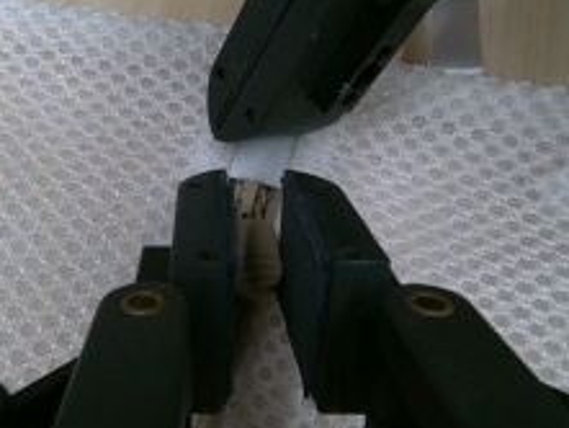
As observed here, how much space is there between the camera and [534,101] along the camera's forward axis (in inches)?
5.08

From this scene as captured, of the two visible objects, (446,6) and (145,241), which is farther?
(446,6)

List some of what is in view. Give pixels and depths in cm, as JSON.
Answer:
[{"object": "beige toggle", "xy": [261, 256], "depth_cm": 9.2}]

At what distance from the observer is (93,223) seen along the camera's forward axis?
0.110m

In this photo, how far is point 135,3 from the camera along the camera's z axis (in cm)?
13.1

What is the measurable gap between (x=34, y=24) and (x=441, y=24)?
0.310ft

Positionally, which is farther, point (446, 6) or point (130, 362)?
point (446, 6)

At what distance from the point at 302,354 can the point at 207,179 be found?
0.031 metres

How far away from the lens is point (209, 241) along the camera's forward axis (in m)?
0.073

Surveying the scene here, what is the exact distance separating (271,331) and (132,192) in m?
0.041

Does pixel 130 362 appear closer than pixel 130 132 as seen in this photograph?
Yes

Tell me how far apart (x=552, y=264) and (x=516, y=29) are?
2.29 inches

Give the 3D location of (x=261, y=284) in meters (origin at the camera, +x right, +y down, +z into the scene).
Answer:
(-0.004, 0.011, 0.091)

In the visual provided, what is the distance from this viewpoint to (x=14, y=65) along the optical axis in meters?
0.119

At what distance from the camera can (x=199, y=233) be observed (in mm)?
75

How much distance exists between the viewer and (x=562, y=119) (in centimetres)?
12.9

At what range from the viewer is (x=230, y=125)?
0.104m

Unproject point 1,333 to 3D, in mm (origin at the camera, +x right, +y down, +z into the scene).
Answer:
(-53, 23, 99)
